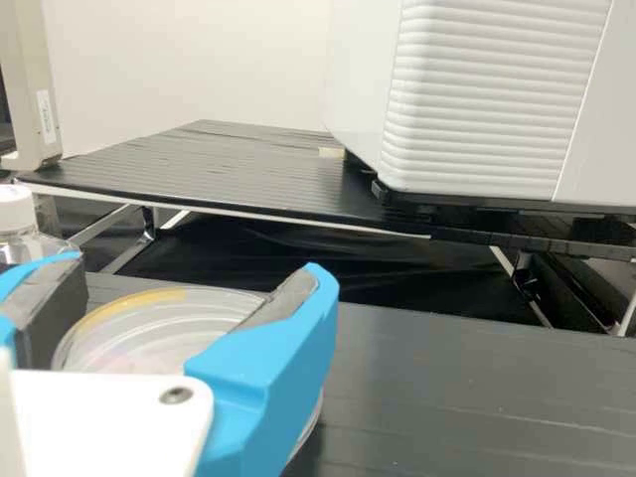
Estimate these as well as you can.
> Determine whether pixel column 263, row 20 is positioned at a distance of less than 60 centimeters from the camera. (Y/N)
N.
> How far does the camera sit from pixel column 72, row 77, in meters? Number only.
1.136
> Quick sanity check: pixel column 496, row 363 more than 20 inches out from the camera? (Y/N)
N.
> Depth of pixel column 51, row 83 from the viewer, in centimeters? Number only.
43.6
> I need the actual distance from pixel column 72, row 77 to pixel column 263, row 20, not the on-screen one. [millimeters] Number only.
515
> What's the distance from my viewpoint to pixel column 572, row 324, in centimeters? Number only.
50.6
